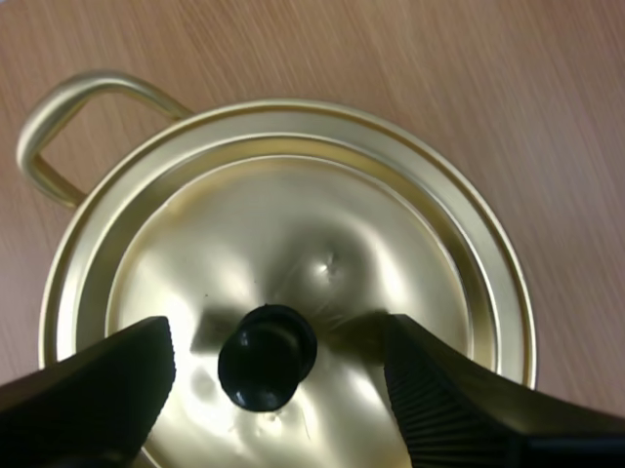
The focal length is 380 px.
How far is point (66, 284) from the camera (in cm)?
14.1
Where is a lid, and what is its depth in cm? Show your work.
Location: (307, 207)
Opposite edges: (48, 284), (523, 284)
Span in the image = 523 - 48 = 475 px
Real span ~ 16.9 cm
Depth = focal length * real span / span in the image = 380 * 16.9 / 475 = 13.5 cm
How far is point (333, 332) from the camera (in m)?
0.14
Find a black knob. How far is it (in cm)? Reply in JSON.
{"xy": [268, 356], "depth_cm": 10.7}
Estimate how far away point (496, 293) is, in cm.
12.7
